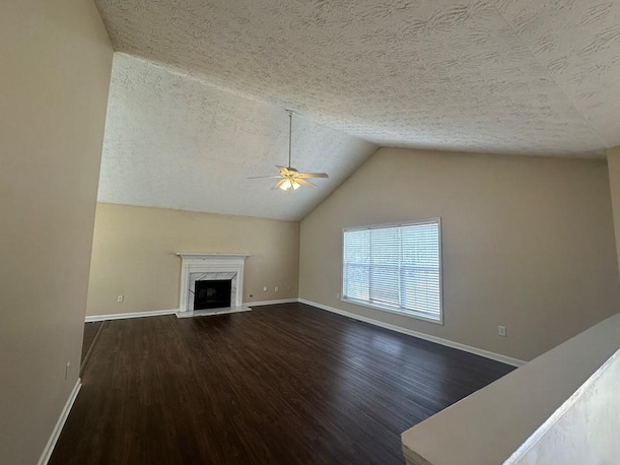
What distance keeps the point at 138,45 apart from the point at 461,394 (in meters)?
4.64

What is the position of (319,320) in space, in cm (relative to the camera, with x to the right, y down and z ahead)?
(19, 188, 561)

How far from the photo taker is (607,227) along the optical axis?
2882 millimetres

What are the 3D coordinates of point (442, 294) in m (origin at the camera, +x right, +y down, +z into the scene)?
(2.14, 1.00, 4.25)

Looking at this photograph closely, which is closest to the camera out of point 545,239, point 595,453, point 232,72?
point 595,453

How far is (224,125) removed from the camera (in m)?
4.13

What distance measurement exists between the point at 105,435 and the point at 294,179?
10.8 ft

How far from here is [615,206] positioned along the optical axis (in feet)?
7.99

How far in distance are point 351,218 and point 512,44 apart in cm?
487

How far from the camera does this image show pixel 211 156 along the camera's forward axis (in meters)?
4.71

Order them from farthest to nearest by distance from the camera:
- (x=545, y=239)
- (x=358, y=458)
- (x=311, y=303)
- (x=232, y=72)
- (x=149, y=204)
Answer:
(x=311, y=303), (x=149, y=204), (x=545, y=239), (x=232, y=72), (x=358, y=458)

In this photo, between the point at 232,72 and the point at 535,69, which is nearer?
the point at 535,69

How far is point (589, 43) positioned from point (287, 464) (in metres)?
2.81

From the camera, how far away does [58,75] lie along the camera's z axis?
56.9 inches

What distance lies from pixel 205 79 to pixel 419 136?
9.30 feet

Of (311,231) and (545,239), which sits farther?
(311,231)

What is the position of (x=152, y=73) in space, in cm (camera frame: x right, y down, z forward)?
(-189, -191, 307)

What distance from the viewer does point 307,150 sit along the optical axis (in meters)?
5.08

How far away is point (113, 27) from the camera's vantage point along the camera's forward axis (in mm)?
2166

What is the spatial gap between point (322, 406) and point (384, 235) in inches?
141

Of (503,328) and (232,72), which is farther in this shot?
(503,328)

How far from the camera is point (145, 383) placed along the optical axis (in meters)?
2.81

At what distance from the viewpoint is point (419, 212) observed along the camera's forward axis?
4690mm
